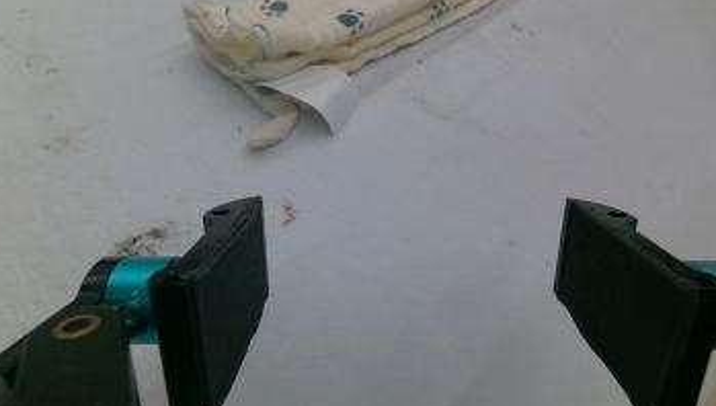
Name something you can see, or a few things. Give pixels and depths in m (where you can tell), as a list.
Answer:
- thin tie (273,132)
- folded cloth (366,11): 0.221 m
- white label (316,99): 0.199 m

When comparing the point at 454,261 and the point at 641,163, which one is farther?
the point at 641,163

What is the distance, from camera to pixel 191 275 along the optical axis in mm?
70

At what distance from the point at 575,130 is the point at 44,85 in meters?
0.258

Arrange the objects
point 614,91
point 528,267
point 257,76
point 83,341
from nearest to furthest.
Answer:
point 83,341
point 528,267
point 257,76
point 614,91

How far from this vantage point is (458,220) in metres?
0.178

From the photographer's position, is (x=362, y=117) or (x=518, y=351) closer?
(x=518, y=351)

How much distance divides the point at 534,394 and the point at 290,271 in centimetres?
9.0

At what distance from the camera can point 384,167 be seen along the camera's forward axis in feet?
0.635

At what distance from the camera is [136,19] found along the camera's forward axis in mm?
256

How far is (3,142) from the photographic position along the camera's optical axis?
19.3 centimetres

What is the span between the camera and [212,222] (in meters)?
0.090

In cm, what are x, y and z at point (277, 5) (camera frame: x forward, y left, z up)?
(23.5, 4.2, 10.4)

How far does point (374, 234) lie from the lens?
17.2 centimetres

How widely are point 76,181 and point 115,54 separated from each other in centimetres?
8.8

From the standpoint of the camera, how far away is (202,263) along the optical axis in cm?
7.3

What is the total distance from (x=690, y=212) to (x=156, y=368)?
0.698 feet

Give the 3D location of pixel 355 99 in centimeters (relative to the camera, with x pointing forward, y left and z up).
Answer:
(21.6, 0.1, 5.0)
